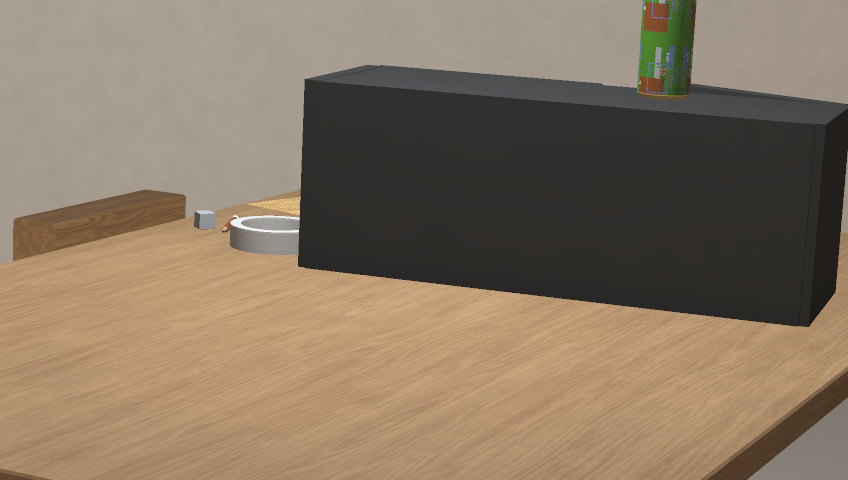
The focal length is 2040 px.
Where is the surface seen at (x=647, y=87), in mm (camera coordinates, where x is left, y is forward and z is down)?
(-223, 2032, -152)

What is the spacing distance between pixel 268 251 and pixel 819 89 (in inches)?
134.60

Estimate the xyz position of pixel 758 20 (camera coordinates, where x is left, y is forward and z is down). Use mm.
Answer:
(-862, 5257, -565)

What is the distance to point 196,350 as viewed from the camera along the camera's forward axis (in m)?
1.727

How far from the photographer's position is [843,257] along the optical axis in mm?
2283

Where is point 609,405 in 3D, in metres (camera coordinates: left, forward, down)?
(-0.147, 1.615, 0.131)

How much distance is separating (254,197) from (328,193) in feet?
10.081

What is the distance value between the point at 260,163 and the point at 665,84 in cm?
314.8

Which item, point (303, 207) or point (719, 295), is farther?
point (303, 207)

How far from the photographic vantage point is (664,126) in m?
1.937

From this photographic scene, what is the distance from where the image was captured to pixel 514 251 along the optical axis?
6.585ft

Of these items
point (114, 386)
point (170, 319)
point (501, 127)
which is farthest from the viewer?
point (501, 127)

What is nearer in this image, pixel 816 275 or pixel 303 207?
pixel 816 275

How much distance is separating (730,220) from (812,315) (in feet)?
0.398

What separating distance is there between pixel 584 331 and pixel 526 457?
41.3 centimetres

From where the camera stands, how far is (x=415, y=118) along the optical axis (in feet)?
6.624

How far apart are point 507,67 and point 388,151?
124.45 inches

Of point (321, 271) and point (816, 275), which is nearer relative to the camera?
point (816, 275)

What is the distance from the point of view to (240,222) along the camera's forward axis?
7.177 ft

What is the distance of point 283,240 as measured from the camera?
84.40 inches

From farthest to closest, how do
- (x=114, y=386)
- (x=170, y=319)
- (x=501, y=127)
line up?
(x=501, y=127)
(x=170, y=319)
(x=114, y=386)

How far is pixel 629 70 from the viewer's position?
205.64 inches

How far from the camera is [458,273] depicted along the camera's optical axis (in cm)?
203.0
